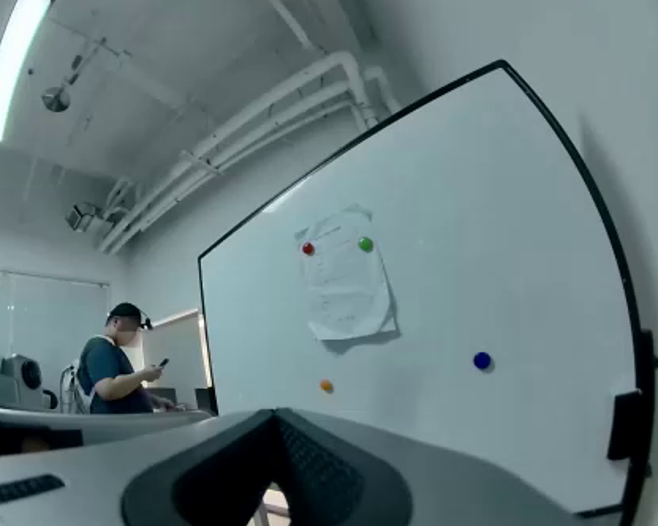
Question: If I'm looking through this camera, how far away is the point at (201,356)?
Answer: around 1698 millimetres

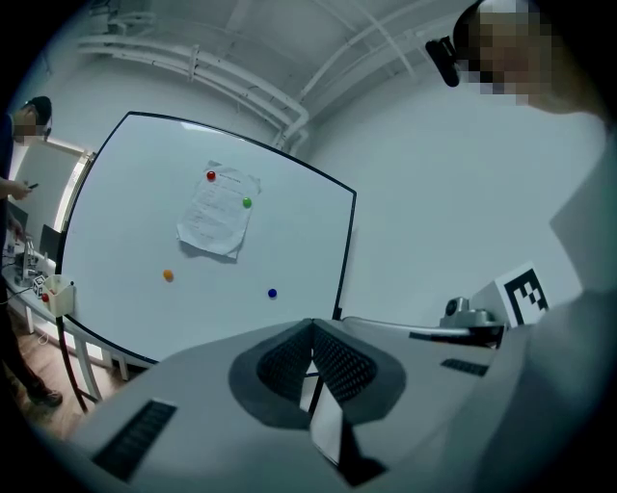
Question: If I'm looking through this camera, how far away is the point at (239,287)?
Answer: around 434 millimetres

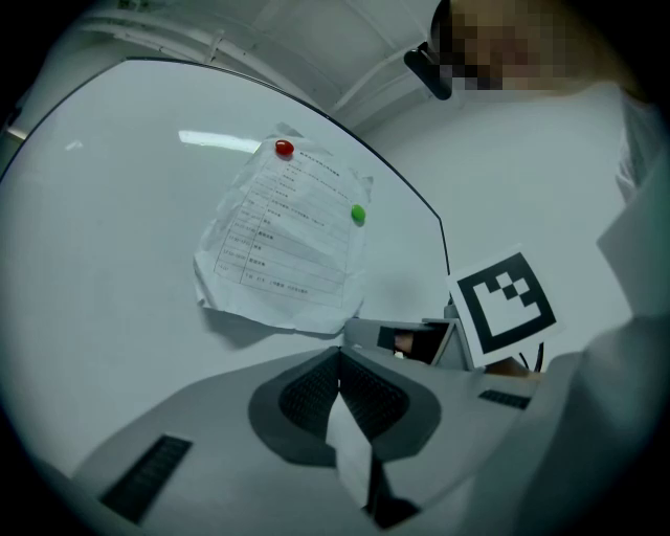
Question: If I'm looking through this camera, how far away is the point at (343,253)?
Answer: around 225 millimetres

